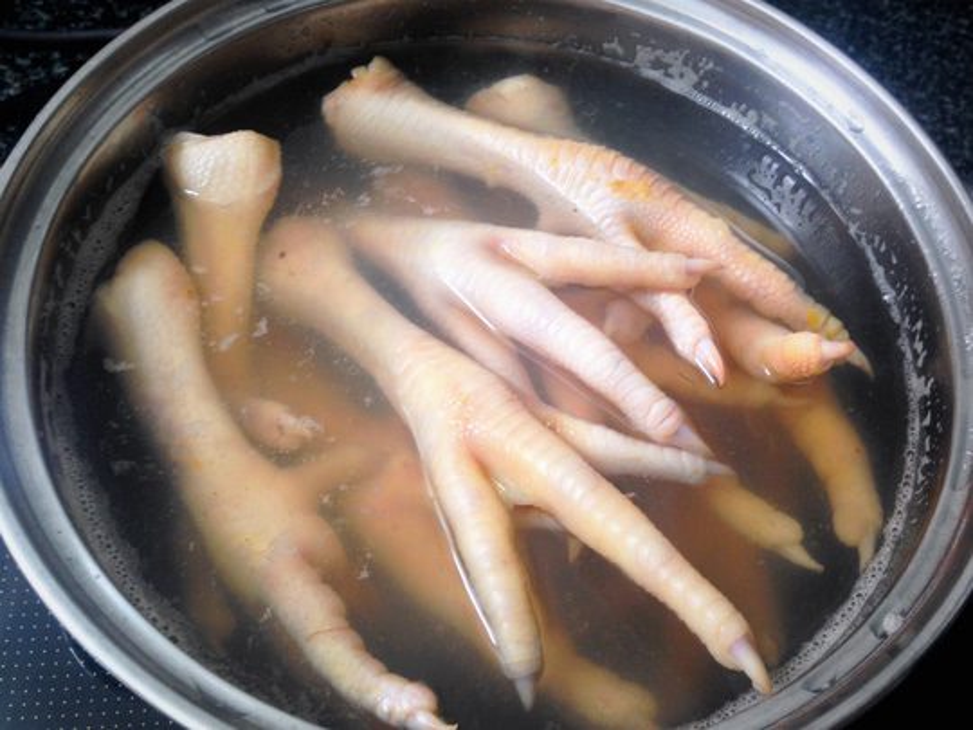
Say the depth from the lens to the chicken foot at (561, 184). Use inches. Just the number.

14.6

